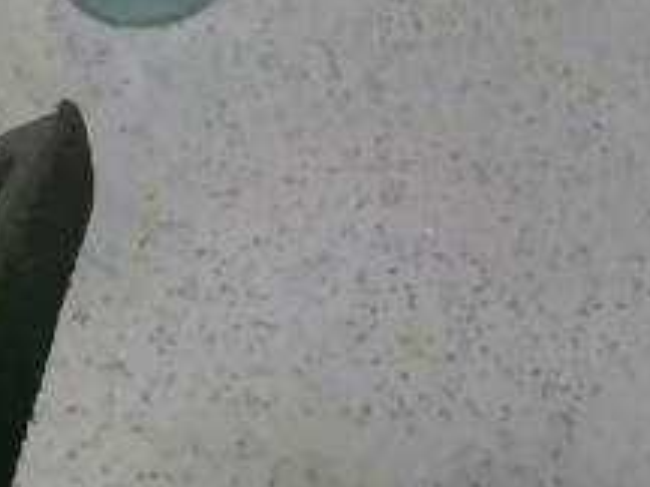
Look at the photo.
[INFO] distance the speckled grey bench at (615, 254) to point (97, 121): 20.6 cm
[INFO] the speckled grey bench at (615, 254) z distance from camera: 36.5 cm
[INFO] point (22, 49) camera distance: 40.7 cm
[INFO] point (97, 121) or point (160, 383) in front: point (160, 383)
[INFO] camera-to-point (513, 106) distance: 41.0 cm
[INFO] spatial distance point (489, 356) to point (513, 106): 12.6 cm
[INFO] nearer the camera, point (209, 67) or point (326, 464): point (326, 464)
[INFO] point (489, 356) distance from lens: 33.3 cm
